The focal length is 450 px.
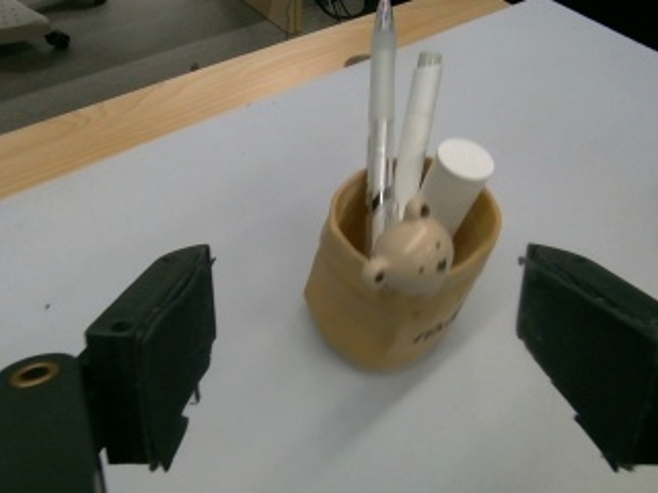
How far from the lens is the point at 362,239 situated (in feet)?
0.727

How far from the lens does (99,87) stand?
54.21 inches

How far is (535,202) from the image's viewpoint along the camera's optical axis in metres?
0.314

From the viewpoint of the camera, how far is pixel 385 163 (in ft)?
0.667

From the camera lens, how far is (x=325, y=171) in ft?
1.038

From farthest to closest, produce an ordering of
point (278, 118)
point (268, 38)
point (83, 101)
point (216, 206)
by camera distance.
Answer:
point (268, 38), point (83, 101), point (278, 118), point (216, 206)

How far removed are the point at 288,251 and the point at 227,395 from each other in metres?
0.092

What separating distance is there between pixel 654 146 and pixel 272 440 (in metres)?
0.373

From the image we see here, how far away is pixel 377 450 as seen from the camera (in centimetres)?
20.6

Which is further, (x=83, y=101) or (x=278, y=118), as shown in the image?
(x=83, y=101)

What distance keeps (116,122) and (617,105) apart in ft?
1.422

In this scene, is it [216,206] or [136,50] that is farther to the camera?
[136,50]

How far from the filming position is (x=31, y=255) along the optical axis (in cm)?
25.5

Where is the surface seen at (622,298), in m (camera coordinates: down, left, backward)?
(0.009, -0.049, -0.076)

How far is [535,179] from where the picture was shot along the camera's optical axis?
0.329 meters

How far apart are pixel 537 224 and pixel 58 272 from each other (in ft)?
0.984

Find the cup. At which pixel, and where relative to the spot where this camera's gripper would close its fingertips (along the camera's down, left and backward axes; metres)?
(404,278), offset (0.003, -0.018, -0.038)

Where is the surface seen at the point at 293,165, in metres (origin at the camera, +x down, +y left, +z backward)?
(-0.058, 0.026, -0.318)
